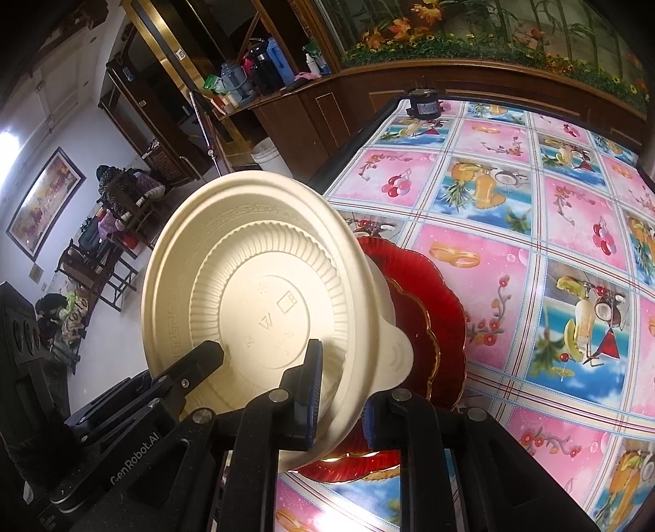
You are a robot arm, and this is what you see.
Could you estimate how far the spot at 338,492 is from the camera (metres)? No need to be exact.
That's 0.15 m.
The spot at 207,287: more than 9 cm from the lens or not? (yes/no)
yes
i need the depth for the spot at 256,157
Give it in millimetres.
I'd say 1713 mm.
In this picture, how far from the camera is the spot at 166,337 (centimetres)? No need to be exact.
14 cm, roughly.
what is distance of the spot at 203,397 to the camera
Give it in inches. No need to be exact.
5 in or so.
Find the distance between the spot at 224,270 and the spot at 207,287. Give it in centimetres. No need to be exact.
About 2 cm apart.
